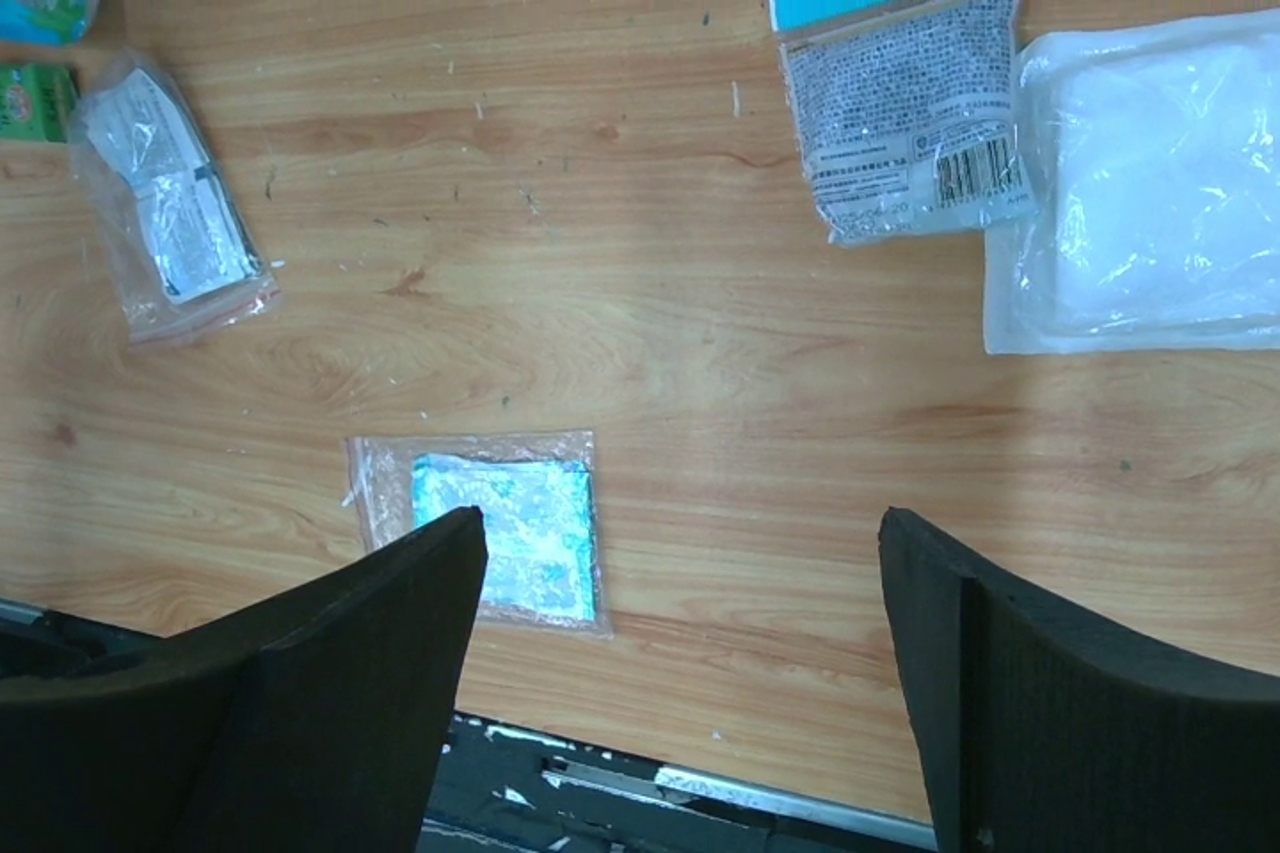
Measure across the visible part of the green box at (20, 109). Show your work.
Physical span ≈ 3.2 cm
Edges: (20, 64), (20, 137)
Span in the image = 137 - 64 = 73 px
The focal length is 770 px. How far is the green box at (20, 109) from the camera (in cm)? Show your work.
Distance = focal length · physical span / span in the image = 770 · 3.2 / 73 = 33.8 cm
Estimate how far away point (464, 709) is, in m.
0.366
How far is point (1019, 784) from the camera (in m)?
0.082
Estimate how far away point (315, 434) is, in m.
0.361
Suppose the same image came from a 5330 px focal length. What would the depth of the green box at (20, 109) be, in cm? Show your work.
Distance = focal length · physical span / span in the image = 5330 · 3.2 / 73 = 233.6 cm
